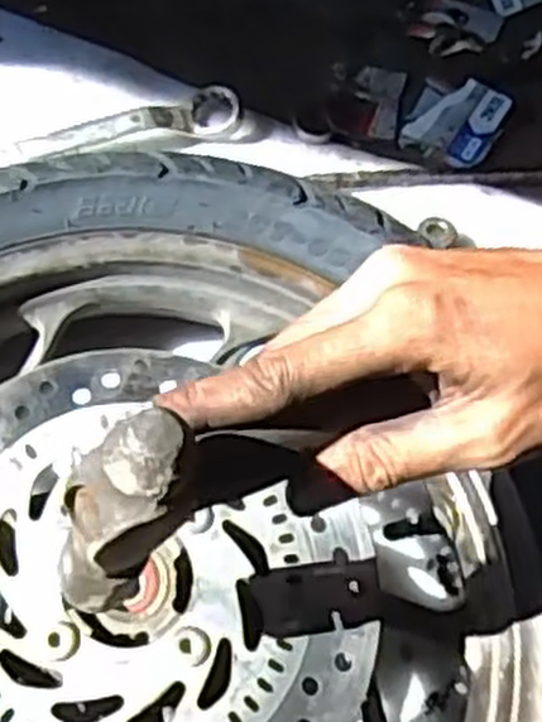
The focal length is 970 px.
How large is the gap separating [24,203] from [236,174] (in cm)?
11.9

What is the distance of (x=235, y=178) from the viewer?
20.96 inches

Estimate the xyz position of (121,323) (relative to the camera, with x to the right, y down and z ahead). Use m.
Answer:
(-0.088, -0.022, 0.567)

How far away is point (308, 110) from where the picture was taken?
2.232ft

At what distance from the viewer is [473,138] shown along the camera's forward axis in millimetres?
681

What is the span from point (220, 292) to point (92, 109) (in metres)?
0.195

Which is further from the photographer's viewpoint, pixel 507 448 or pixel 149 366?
pixel 149 366

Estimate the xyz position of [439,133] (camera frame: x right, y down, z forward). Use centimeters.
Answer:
(11.7, -16.0, 67.9)

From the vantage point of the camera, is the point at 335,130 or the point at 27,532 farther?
the point at 335,130

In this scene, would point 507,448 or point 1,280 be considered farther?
point 1,280

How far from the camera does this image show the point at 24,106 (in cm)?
63.7

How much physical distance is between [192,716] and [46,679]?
62 millimetres

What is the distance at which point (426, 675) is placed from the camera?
523 mm

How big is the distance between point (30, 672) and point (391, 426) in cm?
18.9

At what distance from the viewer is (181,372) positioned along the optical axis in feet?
1.552

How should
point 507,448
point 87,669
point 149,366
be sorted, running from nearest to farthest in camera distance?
point 507,448 < point 87,669 < point 149,366

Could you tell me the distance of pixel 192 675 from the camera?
0.412 metres

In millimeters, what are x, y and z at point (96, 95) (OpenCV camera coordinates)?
(-121, -185, 651)

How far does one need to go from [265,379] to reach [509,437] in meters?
0.082

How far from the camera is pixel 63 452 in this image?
0.446 meters

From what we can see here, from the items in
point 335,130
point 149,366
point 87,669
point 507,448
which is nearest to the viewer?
point 507,448

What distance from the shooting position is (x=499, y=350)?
314 mm
